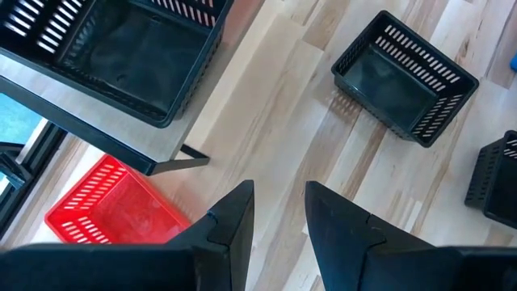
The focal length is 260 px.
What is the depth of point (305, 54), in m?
0.39
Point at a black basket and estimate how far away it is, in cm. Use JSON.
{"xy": [396, 73], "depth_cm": 38.5}
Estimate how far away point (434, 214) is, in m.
0.36
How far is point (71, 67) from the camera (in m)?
0.23
